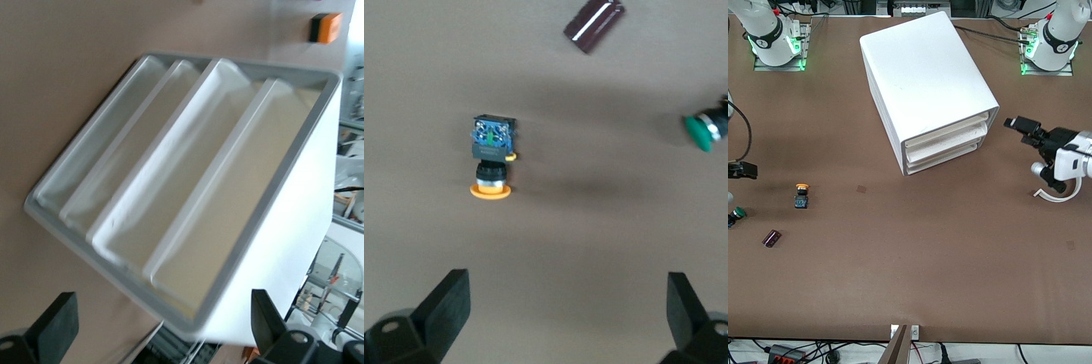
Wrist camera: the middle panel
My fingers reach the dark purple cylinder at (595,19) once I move 1.4 cm to the right, 16.0 cm up and 13.7 cm forward.
